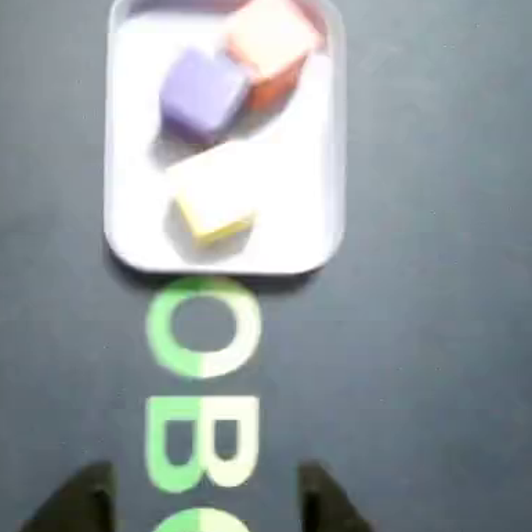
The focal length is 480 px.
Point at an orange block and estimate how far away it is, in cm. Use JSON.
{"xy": [270, 35], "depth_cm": 16.8}
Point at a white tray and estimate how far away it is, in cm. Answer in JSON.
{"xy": [326, 152], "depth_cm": 18.5}
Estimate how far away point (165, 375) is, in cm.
17.0
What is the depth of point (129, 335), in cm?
16.9
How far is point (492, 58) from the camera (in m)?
0.195
